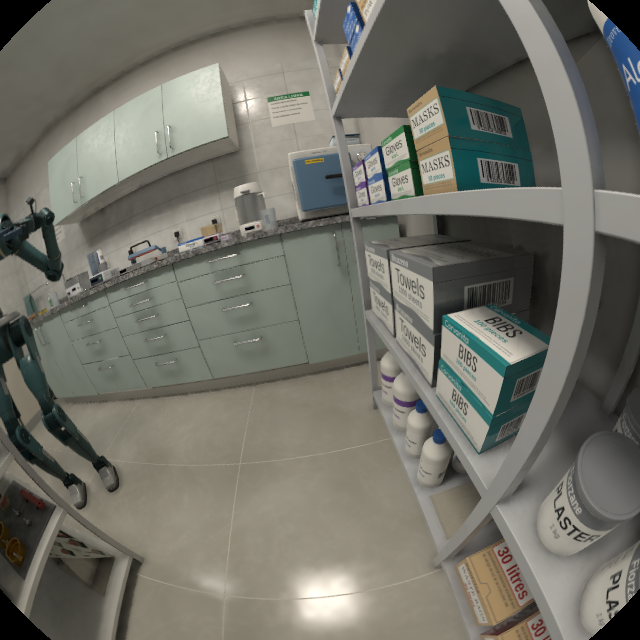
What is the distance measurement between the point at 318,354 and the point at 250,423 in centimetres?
53.9

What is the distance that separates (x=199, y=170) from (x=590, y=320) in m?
1.980

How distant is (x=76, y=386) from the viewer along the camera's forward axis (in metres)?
1.363

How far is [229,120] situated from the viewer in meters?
1.145

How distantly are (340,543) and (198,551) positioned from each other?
51.1cm

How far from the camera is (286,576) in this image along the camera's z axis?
0.481 meters

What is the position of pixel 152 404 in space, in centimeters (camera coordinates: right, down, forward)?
(-117.6, 59.3, 142.9)

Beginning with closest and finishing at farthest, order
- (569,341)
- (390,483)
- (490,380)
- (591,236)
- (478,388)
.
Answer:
1. (591,236)
2. (569,341)
3. (490,380)
4. (478,388)
5. (390,483)

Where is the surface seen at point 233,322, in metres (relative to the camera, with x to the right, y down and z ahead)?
(-0.466, 0.013, 1.304)

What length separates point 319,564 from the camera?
51.7cm

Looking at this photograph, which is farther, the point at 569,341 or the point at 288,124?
the point at 288,124

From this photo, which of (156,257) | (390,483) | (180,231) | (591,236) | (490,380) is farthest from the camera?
(180,231)

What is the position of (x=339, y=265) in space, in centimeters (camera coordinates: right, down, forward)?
(9.5, -26.5, 120.5)

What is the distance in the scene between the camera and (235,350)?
136.8 centimetres

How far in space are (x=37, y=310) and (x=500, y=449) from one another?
375.5cm

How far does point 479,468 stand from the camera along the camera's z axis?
0.288 metres

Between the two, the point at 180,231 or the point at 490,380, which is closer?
the point at 490,380

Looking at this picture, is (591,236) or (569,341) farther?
(569,341)

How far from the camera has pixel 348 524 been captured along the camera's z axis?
643 millimetres

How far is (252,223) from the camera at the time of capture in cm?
125.6

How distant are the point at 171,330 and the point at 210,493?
0.910 metres

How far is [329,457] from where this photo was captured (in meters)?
0.936

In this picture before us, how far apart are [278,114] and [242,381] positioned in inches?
72.43
